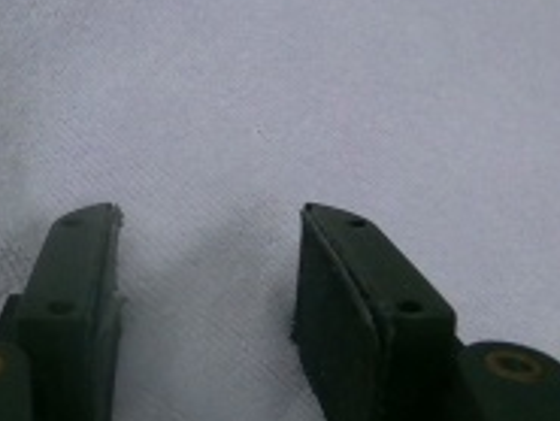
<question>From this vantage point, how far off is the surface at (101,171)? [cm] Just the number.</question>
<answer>10.8</answer>
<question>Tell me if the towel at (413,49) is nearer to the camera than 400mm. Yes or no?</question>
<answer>Yes</answer>
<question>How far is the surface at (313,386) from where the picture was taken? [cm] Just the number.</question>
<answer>9.5</answer>
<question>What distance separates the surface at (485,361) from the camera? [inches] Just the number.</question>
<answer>2.9</answer>
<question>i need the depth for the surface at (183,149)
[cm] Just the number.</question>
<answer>12.2</answer>
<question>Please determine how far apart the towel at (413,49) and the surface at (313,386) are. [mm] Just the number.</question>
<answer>111</answer>
